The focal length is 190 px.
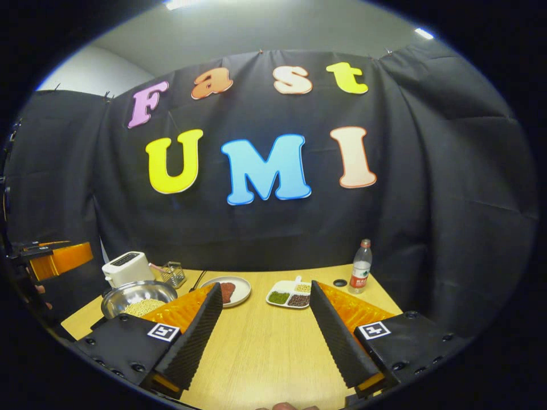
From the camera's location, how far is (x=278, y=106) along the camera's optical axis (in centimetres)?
67.4

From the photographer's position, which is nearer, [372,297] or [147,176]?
[372,297]

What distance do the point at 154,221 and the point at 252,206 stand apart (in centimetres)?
51.8

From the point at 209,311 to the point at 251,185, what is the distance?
66.8 cm

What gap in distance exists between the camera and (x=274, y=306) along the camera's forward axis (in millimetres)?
513

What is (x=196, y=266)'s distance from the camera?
80.4 cm

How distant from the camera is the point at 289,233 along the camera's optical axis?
75.5 cm

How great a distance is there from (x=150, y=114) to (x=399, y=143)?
1.278m

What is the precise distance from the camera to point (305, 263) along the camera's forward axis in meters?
0.769

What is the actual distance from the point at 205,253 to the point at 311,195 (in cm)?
56.5

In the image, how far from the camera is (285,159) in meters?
0.706

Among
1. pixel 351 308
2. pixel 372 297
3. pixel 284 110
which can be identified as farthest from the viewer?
pixel 284 110

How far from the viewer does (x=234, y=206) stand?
29.65 inches

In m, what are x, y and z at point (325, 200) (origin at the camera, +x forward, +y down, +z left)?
(0.725, -0.020, -0.214)

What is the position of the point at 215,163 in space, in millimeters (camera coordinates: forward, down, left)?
(730, -201, 247)

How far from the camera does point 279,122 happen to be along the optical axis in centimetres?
68.6

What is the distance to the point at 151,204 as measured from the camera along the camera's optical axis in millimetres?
764

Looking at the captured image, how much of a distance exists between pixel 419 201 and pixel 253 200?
2.495 feet

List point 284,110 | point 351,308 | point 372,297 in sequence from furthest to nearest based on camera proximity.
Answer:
1. point 284,110
2. point 372,297
3. point 351,308

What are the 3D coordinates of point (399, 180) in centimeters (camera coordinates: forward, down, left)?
(65.1, -12.6, -55.1)

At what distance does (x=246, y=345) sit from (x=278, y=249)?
482mm

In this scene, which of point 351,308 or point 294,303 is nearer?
point 351,308

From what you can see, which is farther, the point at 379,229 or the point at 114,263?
the point at 379,229
